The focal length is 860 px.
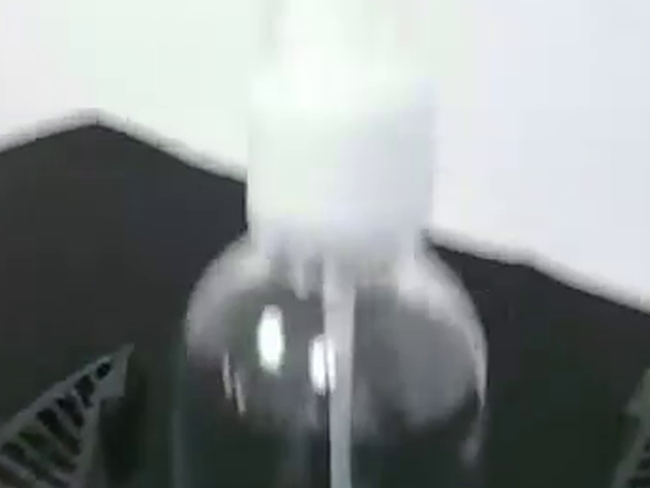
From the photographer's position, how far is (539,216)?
388mm

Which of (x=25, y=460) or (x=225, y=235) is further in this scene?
(x=225, y=235)

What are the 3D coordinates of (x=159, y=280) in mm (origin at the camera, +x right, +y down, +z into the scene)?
(-62, 14, 316)

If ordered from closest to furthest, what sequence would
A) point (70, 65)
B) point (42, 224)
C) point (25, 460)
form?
point (25, 460) < point (42, 224) < point (70, 65)

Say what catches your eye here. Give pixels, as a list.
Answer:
- upright capped bottle (333, 345)

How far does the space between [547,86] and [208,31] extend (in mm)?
200

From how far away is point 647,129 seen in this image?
0.36 metres

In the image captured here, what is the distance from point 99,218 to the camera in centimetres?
36.2

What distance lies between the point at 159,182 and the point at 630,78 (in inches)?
8.27

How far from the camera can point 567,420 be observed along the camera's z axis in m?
0.25

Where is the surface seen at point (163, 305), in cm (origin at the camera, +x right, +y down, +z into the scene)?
(-5.7, 2.2, 30.0)

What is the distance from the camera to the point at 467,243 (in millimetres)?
403

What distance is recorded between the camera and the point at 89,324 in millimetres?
280

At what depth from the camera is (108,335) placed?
0.27 metres

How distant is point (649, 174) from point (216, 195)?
184 millimetres

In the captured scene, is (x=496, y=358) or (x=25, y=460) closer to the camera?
(x=25, y=460)

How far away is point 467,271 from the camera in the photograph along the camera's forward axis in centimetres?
34.4

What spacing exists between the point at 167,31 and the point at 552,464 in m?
0.36
